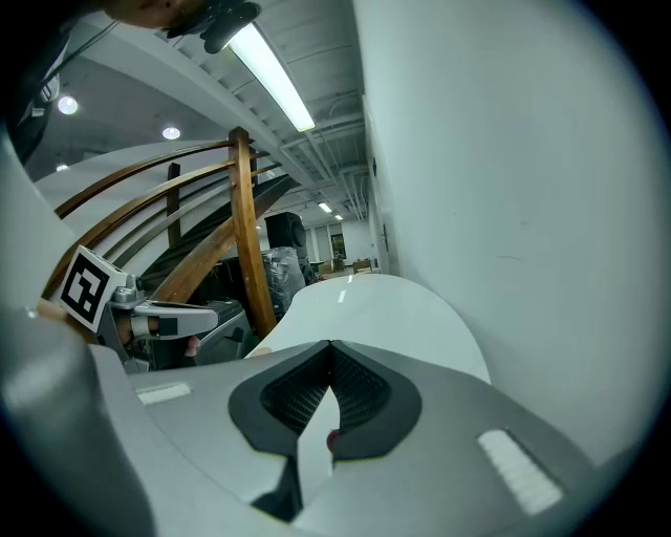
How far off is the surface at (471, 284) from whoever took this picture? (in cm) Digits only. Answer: 28
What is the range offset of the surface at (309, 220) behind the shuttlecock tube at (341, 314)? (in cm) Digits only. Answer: Not found.
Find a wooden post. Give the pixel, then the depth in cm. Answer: (249, 226), 125 centimetres
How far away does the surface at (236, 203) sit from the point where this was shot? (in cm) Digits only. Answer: 120
